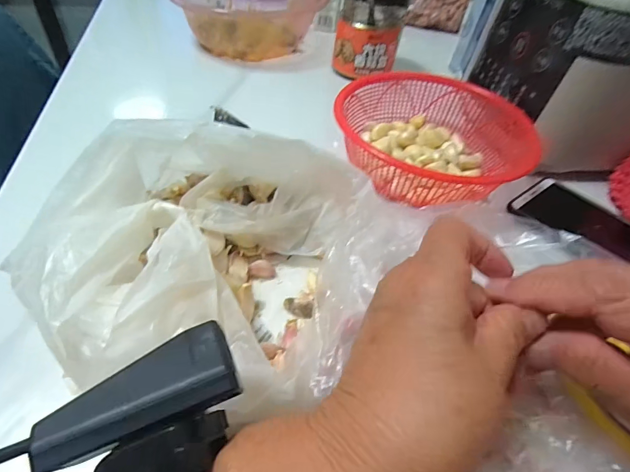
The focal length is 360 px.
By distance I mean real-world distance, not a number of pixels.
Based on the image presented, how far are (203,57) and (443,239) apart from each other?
44.7 cm

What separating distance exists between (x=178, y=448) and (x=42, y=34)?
69.09 inches

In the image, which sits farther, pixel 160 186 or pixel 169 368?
pixel 160 186

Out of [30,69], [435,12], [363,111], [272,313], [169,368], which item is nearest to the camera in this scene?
[169,368]

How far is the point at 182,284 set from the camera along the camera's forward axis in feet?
0.615

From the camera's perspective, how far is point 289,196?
0.874ft

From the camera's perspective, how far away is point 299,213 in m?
0.270

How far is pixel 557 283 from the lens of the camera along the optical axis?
16.4 centimetres

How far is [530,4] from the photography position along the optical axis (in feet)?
1.117

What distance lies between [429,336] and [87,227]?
0.180 metres

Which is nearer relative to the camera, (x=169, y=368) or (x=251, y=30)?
(x=169, y=368)

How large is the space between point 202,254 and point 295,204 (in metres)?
0.090

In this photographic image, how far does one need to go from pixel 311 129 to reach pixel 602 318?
339 mm

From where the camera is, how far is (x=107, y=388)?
128mm

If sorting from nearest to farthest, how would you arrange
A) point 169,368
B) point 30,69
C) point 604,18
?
point 169,368 < point 604,18 < point 30,69

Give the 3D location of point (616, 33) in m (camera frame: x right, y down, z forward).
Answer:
(0.222, -0.152, 0.288)

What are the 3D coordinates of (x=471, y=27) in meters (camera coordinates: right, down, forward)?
(0.200, -0.271, 0.484)

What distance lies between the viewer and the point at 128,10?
556 millimetres

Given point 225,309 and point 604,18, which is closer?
point 225,309

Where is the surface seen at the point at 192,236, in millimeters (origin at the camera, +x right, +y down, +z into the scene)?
(-72, 0, 206)

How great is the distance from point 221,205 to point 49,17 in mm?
1610

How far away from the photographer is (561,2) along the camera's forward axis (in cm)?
31.5

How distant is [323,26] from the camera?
59.4cm
